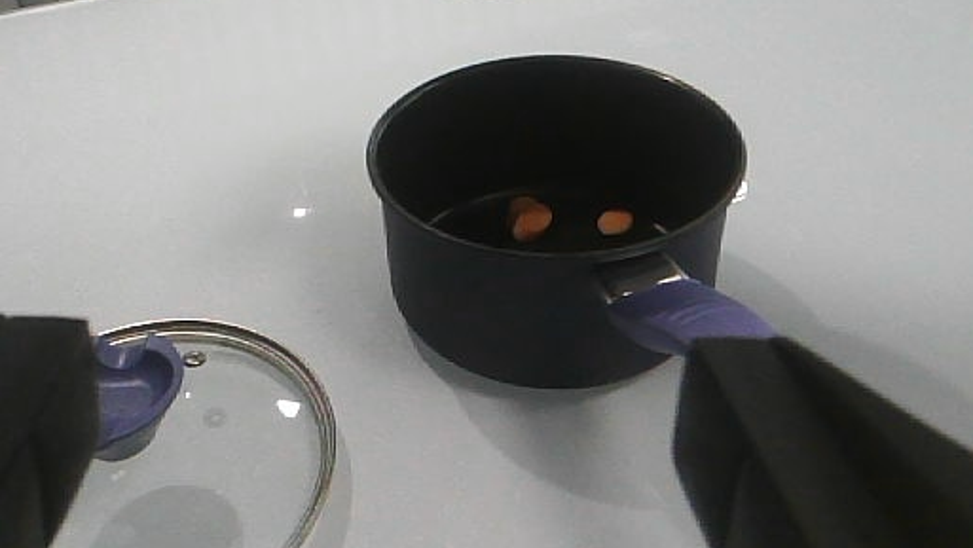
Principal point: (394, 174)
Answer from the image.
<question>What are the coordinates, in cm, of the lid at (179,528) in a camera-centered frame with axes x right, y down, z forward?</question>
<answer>(-8.7, 14.4, 38.0)</answer>
